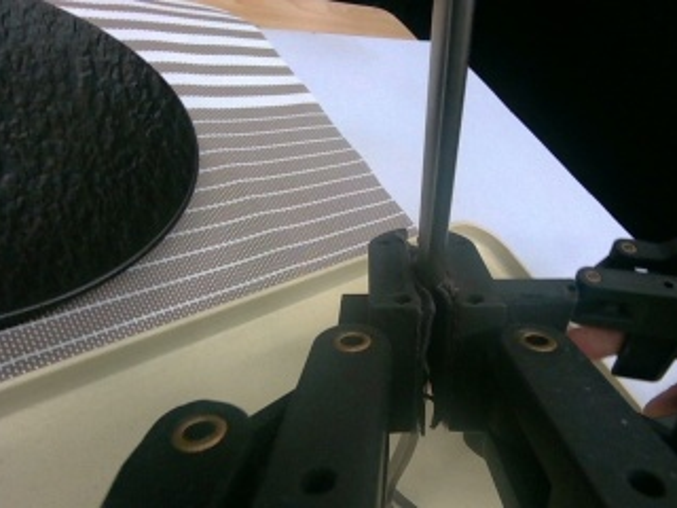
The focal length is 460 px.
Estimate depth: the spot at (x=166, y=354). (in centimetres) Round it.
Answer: Approximately 20 centimetres.
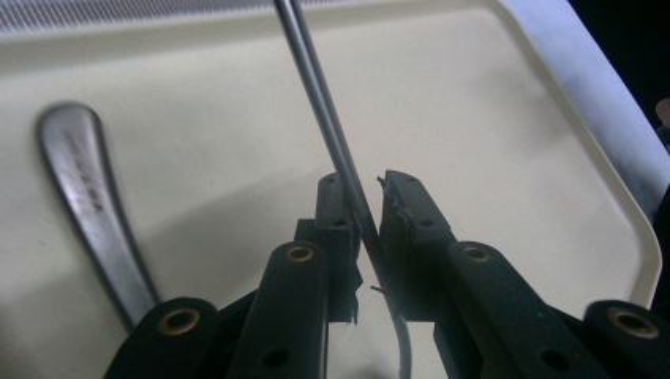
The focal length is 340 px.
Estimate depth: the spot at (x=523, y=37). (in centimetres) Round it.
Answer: Approximately 30 centimetres.
